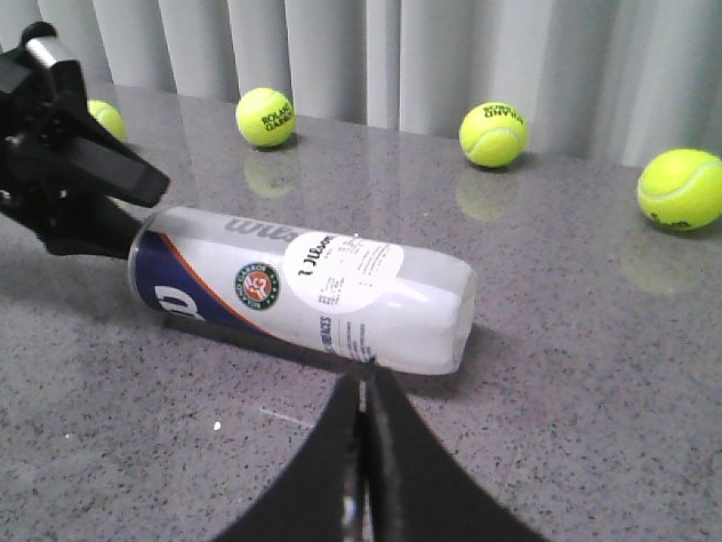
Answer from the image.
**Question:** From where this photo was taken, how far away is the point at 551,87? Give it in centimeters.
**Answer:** 59.3 cm

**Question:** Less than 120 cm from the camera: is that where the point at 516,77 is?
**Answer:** yes

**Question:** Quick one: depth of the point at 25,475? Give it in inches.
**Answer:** 11.1 in

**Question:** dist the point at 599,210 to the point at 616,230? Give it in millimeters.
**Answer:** 37 mm

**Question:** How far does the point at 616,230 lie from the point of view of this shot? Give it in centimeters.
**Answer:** 47.7 cm

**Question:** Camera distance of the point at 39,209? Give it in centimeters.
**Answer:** 34.1 cm

